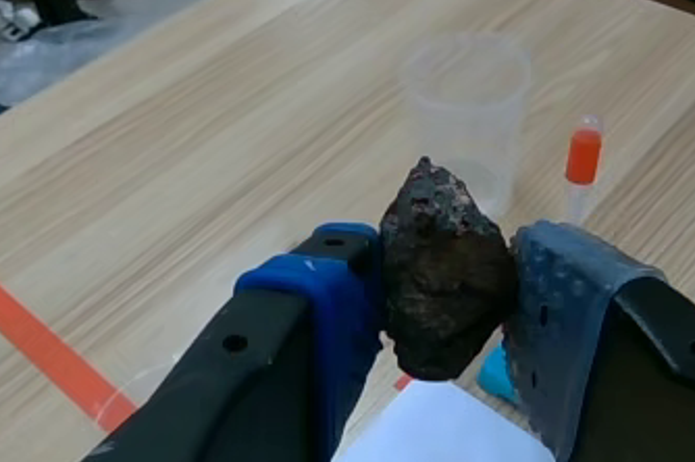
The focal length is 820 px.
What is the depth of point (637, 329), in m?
0.105
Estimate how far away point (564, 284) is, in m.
0.123
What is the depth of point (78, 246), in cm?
50.8
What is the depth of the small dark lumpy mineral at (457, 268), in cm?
13.8
